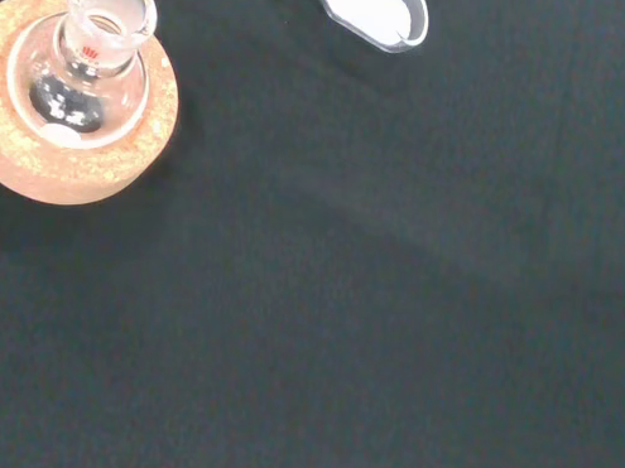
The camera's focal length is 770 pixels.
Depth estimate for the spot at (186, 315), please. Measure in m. Close to 0.316 meters.
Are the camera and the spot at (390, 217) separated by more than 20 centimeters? yes
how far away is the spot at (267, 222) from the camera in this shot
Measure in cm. Its depth is about 34.1 centimeters.
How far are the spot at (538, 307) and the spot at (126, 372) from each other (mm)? approx 217 millimeters
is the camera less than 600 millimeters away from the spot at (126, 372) yes
